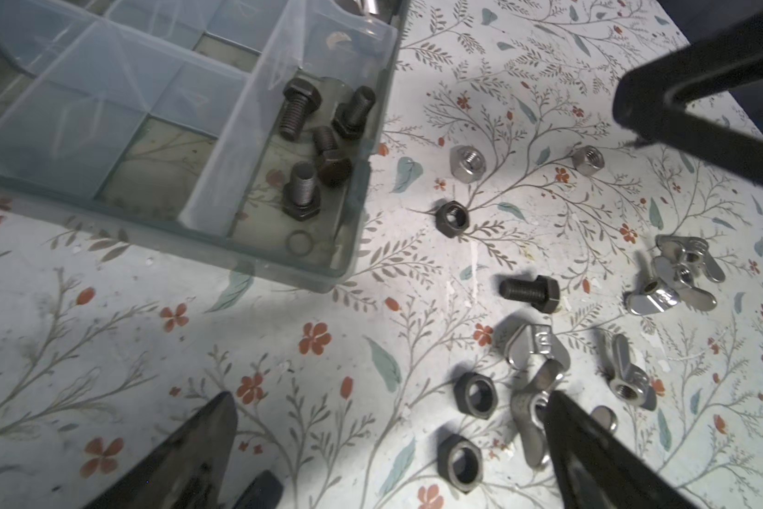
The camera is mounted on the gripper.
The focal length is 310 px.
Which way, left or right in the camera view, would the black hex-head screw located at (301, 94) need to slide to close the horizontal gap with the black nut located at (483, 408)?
right
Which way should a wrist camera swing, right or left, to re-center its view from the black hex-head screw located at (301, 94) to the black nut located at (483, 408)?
right
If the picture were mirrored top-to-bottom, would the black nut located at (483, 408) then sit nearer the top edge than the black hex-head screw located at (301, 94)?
yes
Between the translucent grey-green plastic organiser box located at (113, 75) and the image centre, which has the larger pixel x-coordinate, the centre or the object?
the centre
